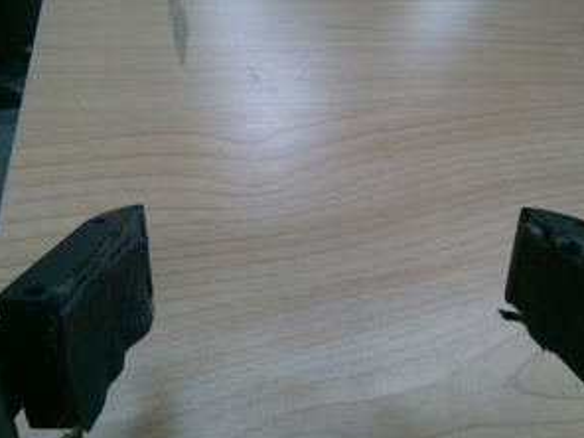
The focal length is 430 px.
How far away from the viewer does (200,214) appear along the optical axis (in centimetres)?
15.3

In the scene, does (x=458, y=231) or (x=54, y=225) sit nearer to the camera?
(x=54, y=225)

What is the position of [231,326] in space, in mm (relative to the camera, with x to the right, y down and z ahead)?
(-18, 32, 126)

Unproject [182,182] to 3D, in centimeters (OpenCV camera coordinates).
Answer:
(-4.1, -1.4, 16.2)

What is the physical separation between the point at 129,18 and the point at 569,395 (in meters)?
0.265

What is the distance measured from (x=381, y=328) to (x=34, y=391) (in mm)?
96

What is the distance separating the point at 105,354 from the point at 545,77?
28.2 centimetres

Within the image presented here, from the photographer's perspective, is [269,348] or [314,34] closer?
[269,348]

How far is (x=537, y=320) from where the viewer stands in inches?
3.40

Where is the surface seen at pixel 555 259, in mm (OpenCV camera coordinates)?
(50, 8, 81)

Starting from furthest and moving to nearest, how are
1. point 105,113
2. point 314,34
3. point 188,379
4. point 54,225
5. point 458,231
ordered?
point 314,34 > point 105,113 > point 458,231 > point 54,225 > point 188,379

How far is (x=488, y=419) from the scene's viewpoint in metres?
0.118

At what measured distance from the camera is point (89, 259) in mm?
71

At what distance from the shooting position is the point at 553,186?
189 mm

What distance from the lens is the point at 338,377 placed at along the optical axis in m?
0.120

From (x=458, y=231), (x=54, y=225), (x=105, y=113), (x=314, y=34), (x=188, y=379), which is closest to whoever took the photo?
(x=188, y=379)

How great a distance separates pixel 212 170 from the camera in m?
0.168

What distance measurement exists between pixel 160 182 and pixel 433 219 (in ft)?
0.343

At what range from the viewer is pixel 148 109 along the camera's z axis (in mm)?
188

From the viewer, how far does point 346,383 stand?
0.391ft

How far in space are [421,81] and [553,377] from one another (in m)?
0.163

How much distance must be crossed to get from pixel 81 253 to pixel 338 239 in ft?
0.315

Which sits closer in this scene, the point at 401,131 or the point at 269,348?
the point at 269,348
